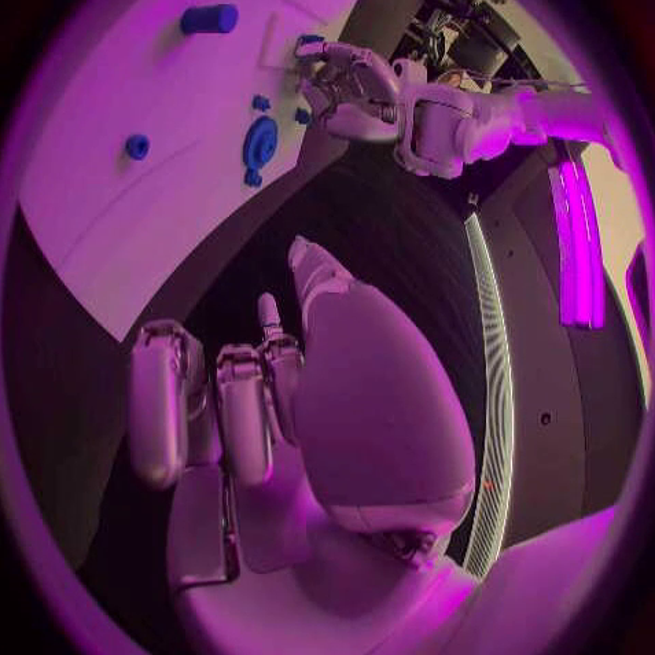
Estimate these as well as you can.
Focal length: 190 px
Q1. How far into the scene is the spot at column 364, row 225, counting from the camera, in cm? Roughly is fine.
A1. Close to 108cm.

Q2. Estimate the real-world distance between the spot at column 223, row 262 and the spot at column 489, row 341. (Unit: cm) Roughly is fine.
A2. Somewhere around 175cm.

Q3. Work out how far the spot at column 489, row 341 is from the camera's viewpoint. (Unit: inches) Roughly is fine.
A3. Looks like 46in.

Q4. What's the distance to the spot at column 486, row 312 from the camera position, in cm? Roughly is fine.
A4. The spot at column 486, row 312 sits about 128cm away.

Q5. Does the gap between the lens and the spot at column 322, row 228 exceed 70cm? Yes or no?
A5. yes

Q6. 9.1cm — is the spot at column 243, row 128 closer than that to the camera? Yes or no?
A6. no

